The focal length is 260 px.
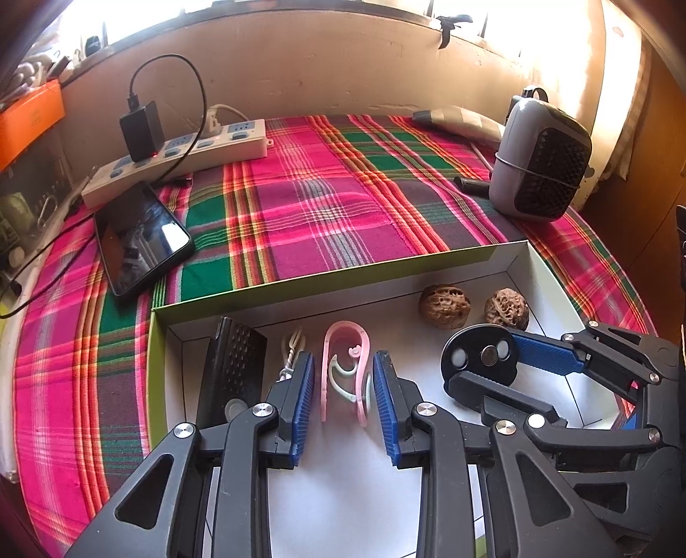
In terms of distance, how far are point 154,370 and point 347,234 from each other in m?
0.154

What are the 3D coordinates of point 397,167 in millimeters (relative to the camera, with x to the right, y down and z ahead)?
(61, -139, 268)

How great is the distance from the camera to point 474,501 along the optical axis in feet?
0.301

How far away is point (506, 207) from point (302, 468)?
0.905ft

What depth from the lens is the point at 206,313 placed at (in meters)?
0.118

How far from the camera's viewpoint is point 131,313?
0.453 ft

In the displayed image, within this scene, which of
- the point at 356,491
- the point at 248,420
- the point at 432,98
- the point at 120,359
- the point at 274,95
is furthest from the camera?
the point at 432,98

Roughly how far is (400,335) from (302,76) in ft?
1.390

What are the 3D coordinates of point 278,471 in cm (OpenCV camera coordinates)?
(-3.0, 8.3, 10.0)

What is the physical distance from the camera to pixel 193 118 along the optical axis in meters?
0.307

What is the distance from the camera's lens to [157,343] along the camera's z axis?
10.0 centimetres

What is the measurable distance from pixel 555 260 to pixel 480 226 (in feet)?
0.309

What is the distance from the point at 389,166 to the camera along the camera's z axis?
26.7 cm

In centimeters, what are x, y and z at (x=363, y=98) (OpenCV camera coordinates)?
(3.7, -34.5, 38.0)

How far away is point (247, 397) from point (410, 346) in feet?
0.296

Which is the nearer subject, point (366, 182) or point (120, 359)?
point (120, 359)

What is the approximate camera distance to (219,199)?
0.208 m

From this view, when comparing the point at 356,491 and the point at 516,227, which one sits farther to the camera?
the point at 516,227

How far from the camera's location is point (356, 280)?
0.441 ft

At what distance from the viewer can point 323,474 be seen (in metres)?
0.101

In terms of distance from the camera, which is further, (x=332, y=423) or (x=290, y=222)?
(x=290, y=222)

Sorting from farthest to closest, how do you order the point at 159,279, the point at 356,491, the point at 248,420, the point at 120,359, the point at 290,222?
the point at 290,222 > the point at 159,279 > the point at 120,359 > the point at 356,491 > the point at 248,420

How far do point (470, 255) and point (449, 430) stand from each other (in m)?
0.114
